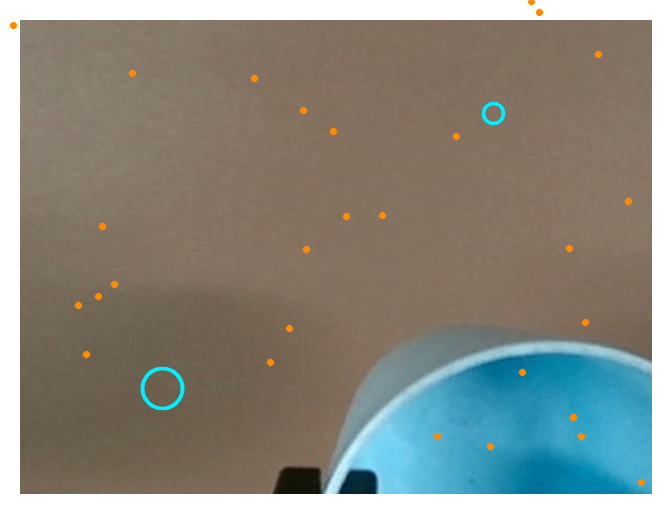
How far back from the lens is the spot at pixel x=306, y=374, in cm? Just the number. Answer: 37.2
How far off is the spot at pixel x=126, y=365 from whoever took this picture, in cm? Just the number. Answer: 37.8
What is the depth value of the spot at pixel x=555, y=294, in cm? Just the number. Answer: 36.1
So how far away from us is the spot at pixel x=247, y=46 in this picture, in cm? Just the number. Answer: 36.1
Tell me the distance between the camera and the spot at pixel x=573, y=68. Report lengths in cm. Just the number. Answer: 35.2
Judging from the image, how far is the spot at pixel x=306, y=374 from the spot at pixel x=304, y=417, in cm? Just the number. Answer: 1.8
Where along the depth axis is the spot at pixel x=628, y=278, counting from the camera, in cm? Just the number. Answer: 35.8
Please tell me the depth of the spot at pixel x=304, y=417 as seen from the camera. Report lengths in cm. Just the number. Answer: 37.4
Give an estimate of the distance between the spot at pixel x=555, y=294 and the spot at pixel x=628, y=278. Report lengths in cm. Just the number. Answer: 3.1
